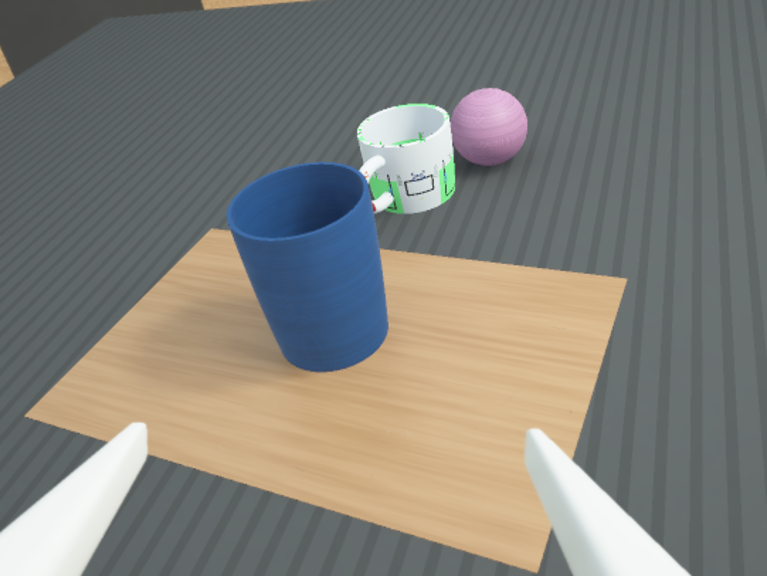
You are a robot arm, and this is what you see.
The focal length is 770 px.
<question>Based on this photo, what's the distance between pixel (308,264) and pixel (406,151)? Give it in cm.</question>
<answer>18.2</answer>
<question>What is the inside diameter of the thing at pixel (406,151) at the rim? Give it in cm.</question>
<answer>6.6</answer>
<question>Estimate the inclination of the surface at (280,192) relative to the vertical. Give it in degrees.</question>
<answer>1</answer>
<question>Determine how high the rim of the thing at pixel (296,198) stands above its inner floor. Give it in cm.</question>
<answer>9.7</answer>
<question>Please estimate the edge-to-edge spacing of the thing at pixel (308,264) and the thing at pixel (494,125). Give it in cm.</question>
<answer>16.2</answer>
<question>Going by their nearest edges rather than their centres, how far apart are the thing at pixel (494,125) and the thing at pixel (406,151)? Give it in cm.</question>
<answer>0.7</answer>
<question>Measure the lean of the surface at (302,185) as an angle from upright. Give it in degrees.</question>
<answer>1</answer>
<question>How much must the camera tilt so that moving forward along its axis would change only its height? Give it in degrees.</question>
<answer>53</answer>
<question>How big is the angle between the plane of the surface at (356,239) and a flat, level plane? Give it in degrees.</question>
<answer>88</answer>
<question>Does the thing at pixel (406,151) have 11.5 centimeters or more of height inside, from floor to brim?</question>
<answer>no</answer>
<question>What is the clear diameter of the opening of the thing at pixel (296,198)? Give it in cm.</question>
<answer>8.0</answer>
